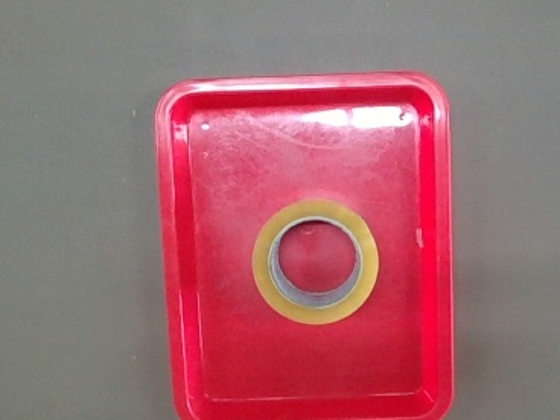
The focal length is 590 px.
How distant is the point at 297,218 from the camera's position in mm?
523

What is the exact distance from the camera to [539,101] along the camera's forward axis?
54.4 cm

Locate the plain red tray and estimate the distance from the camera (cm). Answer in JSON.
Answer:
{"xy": [189, 241], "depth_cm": 57.6}

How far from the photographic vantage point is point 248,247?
57.8 centimetres

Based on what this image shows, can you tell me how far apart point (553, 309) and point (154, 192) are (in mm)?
407

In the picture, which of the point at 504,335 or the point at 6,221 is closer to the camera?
the point at 504,335

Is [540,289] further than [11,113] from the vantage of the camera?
No

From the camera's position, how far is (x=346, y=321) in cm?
57.4

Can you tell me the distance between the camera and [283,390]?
1.916ft

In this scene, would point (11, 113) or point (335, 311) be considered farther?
point (11, 113)

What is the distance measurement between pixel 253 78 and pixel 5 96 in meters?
0.241

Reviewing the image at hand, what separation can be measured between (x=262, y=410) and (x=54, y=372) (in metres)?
0.213

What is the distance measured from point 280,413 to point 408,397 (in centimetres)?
12.6

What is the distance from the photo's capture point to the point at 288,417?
56.2cm

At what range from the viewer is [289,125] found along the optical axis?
0.566m

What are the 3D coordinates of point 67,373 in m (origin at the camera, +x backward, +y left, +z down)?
(-0.605, 0.211, 0.164)

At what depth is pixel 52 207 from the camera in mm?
594

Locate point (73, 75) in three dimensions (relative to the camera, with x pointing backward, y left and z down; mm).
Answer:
(-584, 195, -128)
